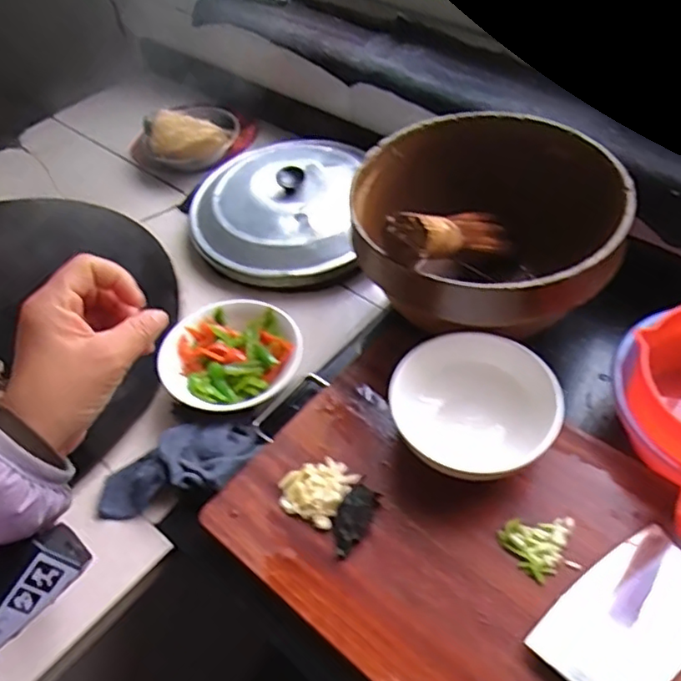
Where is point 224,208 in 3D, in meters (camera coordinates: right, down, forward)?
(-0.154, -0.176, 0.816)

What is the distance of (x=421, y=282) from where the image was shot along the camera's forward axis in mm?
587

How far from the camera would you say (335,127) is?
1042 mm

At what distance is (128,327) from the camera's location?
35.6cm

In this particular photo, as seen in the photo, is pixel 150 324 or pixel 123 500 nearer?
pixel 150 324

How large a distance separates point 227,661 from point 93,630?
0.246m

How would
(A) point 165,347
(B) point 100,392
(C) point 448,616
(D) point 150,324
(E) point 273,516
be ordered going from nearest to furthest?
(B) point 100,392 → (D) point 150,324 → (C) point 448,616 → (E) point 273,516 → (A) point 165,347

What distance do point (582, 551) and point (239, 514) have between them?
0.980 feet

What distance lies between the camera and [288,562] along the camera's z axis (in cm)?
53.5

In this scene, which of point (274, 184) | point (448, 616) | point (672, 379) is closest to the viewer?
point (448, 616)

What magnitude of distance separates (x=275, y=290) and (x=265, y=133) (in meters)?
0.387

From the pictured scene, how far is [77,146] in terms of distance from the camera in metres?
1.038

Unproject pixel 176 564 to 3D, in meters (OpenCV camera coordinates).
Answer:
(-0.186, 0.254, 0.697)

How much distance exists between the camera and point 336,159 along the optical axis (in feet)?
2.833

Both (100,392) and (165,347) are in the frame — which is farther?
(165,347)

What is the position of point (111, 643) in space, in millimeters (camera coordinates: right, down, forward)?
(-260, 343, 697)

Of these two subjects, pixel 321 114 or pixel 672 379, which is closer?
pixel 672 379

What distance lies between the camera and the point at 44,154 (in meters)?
1.009

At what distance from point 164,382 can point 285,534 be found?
21.4 centimetres

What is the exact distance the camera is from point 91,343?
33.0 centimetres

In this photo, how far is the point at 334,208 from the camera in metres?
0.804

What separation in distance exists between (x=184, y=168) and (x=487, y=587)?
72.1 centimetres

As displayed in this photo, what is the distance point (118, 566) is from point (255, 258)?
0.388 metres
